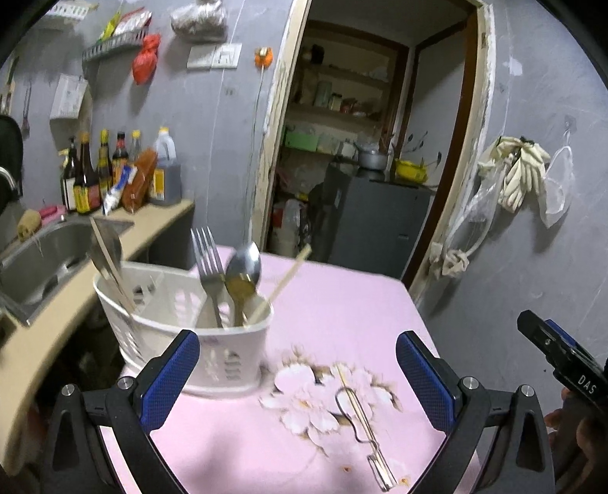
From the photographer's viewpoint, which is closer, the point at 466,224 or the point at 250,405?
the point at 250,405

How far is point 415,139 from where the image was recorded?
1.347 metres

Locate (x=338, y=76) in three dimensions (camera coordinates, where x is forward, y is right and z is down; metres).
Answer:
(1.635, 0.298, -1.448)

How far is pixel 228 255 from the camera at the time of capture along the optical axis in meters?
0.490

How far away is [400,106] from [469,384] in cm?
208.8

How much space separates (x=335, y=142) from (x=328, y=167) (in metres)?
0.532

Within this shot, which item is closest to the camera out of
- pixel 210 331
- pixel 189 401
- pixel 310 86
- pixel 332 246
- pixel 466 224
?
pixel 210 331

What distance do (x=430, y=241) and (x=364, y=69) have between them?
163.2 cm

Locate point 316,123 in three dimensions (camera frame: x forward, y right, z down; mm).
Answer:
(1823, 109, -1044)

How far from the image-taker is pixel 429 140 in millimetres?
1242

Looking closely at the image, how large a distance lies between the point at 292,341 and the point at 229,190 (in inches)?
22.55

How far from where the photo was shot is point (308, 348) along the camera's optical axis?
0.323 metres

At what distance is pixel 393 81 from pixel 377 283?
6.173 ft

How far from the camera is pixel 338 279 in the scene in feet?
1.646

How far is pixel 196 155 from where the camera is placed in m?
0.679

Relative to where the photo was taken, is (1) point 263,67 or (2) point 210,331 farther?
(1) point 263,67

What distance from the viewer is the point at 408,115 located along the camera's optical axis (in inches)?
59.99

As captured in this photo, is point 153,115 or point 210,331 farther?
point 153,115

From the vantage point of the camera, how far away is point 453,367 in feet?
2.392

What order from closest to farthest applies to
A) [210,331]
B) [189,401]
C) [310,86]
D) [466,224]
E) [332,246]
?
[210,331] < [189,401] < [466,224] < [332,246] < [310,86]

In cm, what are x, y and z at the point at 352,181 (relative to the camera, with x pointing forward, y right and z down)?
(108.5, 23.0, -31.2)

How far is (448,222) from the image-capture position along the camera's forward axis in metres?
0.810

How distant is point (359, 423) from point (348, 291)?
0.277 metres
